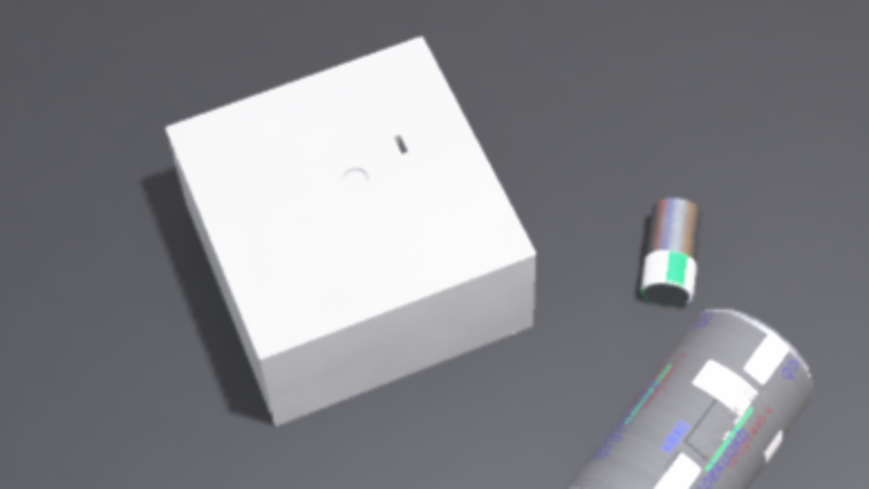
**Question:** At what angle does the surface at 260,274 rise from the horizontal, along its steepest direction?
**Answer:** 0 deg

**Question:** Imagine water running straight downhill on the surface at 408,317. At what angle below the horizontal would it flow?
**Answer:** 90 deg

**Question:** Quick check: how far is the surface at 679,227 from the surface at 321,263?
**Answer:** 0.190 m

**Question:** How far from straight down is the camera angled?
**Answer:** 30 deg

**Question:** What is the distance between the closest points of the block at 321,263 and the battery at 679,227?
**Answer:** 0.056 m

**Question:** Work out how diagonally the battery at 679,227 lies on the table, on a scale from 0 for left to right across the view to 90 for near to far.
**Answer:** 80 deg

